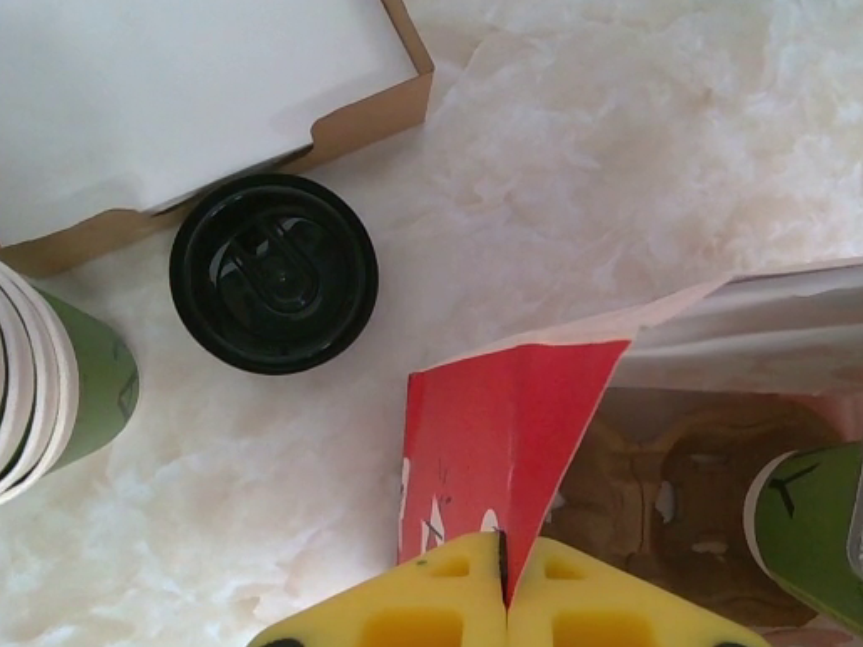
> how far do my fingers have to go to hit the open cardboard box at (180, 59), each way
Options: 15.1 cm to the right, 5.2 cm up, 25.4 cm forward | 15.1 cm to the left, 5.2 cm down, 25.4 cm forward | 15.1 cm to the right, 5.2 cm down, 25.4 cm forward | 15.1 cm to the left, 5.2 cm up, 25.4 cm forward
15.1 cm to the left, 5.2 cm up, 25.4 cm forward
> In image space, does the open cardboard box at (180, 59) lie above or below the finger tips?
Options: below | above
above
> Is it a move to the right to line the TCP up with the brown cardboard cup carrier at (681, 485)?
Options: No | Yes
Yes
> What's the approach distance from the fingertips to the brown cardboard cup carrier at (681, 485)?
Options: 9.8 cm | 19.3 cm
19.3 cm
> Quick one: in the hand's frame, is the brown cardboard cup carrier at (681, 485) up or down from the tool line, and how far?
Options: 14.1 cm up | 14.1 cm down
14.1 cm down
